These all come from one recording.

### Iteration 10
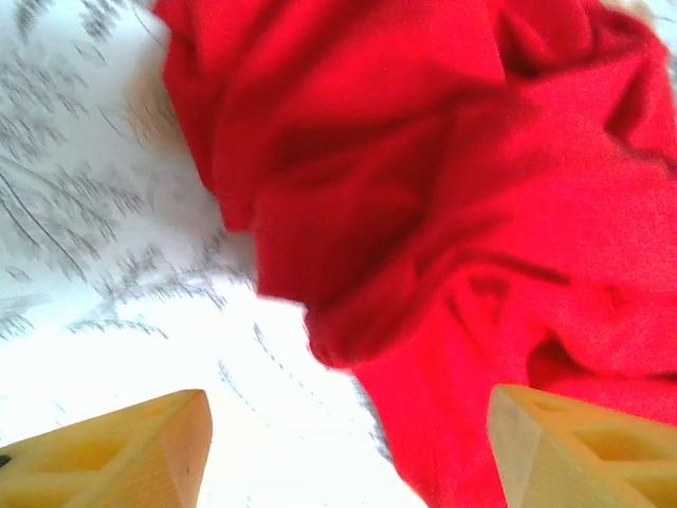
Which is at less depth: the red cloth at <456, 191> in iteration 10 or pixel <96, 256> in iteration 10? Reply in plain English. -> The red cloth at <456, 191> in iteration 10.

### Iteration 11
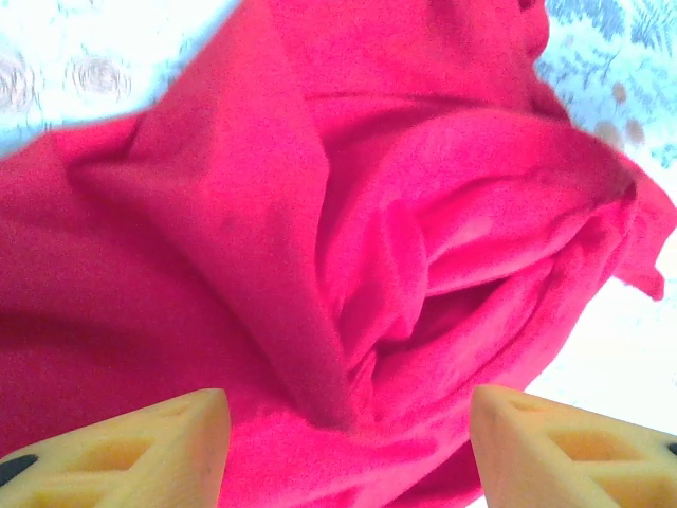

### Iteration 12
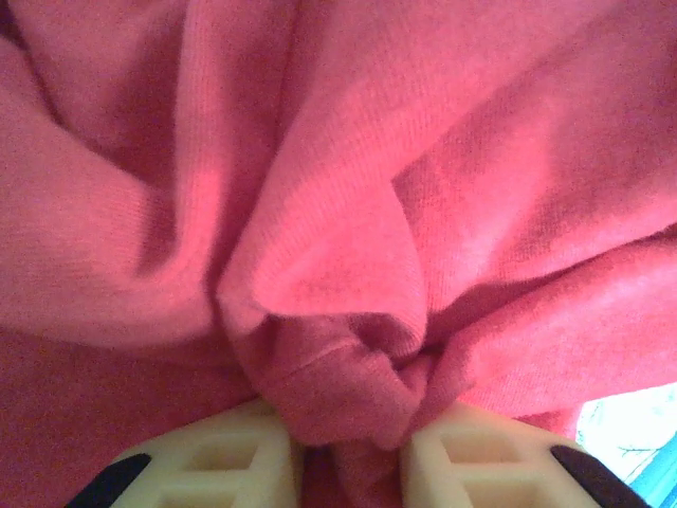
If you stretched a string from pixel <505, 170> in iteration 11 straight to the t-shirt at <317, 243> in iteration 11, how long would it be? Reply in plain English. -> Somewhere around 10.6 cm.
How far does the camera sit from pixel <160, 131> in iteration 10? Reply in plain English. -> 16.1 cm or so.
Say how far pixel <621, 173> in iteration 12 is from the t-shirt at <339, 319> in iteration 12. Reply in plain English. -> It comes to 6.3 cm.
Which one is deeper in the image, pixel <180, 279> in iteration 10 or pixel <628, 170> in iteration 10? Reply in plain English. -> Pixel <180, 279> in iteration 10, it's more distant.
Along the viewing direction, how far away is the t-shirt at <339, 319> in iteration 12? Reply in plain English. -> Approximately 6.8 cm.
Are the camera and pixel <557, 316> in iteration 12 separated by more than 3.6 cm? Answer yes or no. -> yes
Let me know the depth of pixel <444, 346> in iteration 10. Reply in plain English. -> 17.1 cm from the camera.
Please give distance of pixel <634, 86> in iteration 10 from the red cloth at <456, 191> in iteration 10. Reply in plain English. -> That's roughly 7.5 cm.
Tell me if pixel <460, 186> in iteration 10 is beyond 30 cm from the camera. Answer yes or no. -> no
